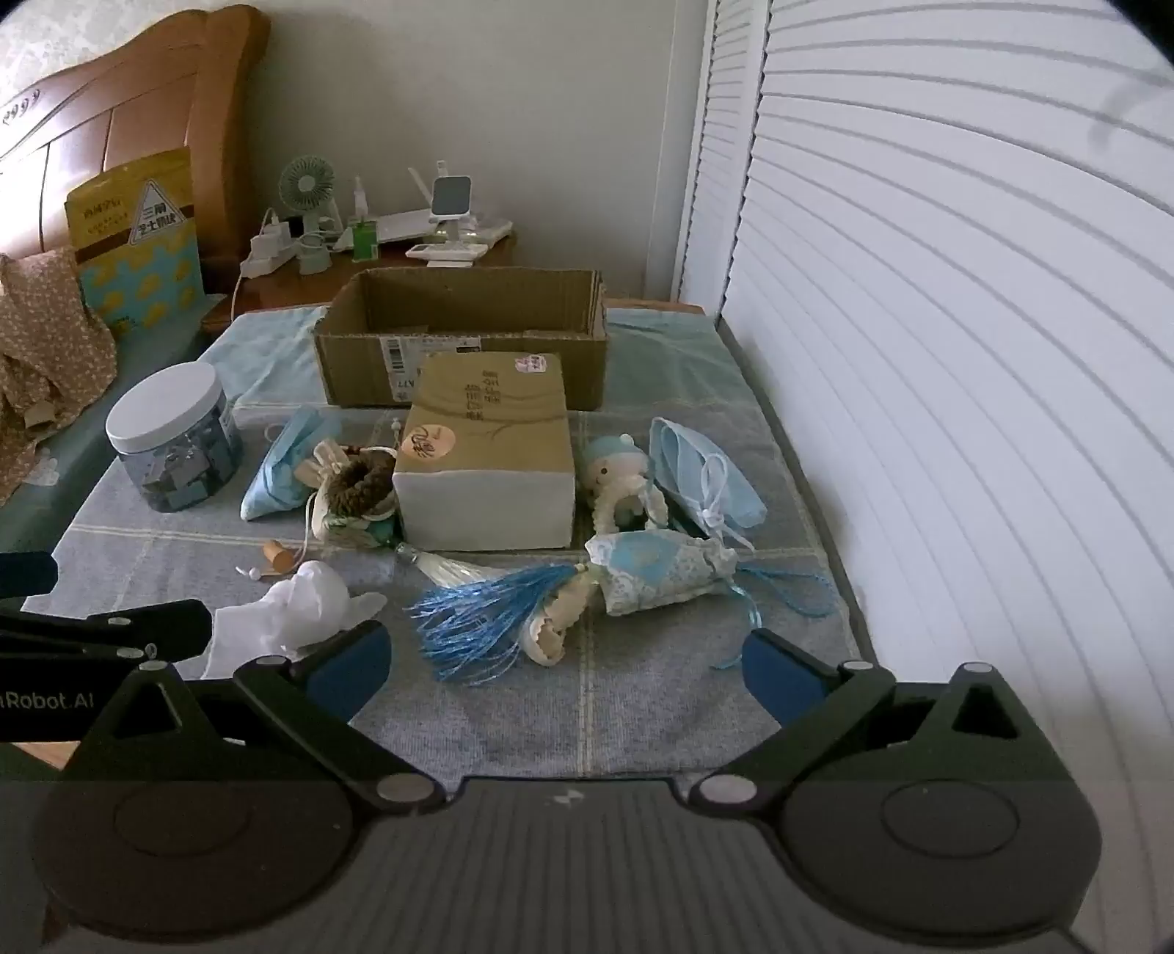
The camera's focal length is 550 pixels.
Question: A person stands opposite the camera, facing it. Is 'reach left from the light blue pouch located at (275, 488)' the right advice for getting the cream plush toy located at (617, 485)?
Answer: yes

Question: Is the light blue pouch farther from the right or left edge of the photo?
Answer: right

